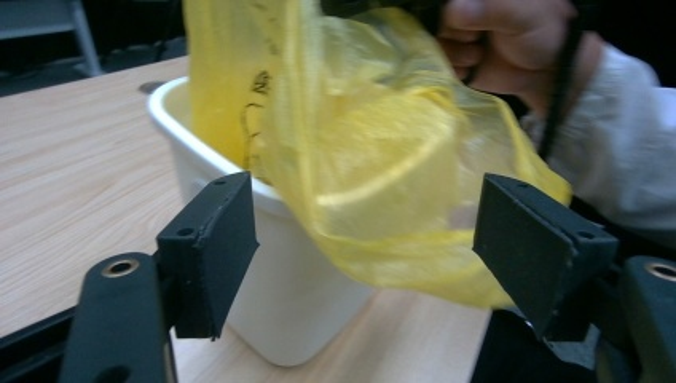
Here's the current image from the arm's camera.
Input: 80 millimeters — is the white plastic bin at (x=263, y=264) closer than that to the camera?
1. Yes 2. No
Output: 2
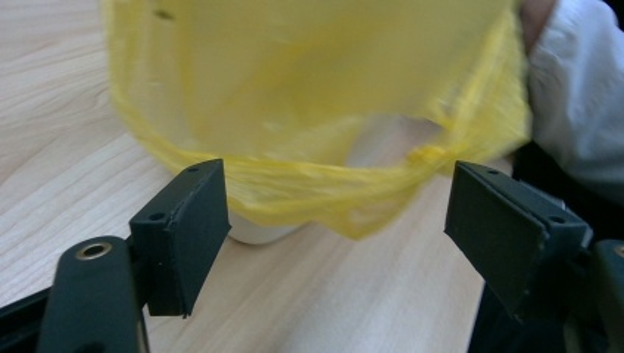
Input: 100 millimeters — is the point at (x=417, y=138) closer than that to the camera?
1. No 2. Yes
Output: 1
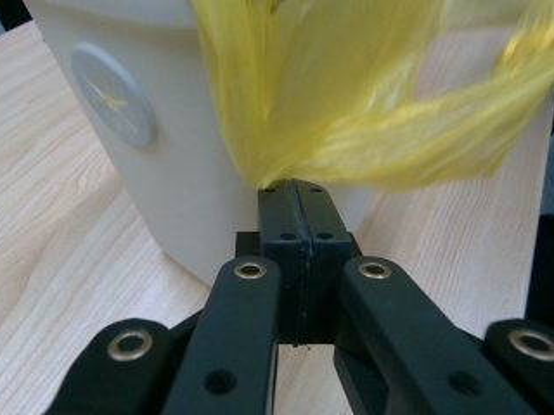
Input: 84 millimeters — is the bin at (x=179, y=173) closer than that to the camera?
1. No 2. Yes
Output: 1
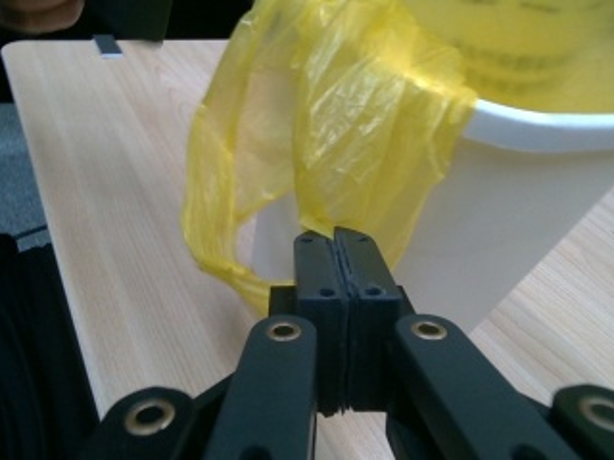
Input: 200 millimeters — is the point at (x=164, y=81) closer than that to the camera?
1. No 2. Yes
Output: 1
